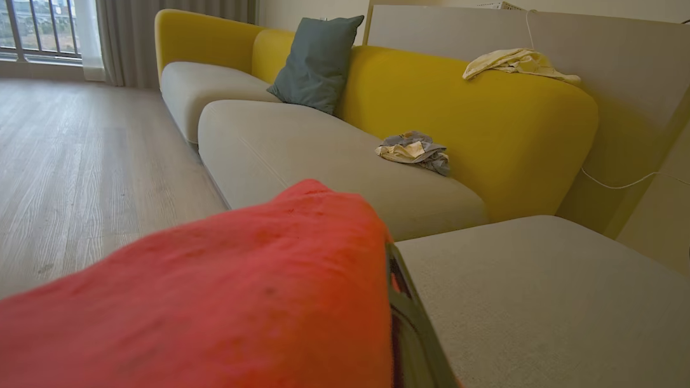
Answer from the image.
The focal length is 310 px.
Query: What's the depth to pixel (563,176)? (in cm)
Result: Roughly 84.3 centimeters
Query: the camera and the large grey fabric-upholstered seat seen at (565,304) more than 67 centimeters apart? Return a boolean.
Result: False
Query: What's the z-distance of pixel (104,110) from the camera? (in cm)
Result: Roughly 202.9 centimeters
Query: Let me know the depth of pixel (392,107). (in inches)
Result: Roughly 45.3 inches
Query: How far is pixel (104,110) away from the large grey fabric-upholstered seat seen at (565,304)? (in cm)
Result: Roughly 250.3 centimeters
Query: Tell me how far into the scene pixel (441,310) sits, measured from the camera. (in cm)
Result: Roughly 36.8 centimeters
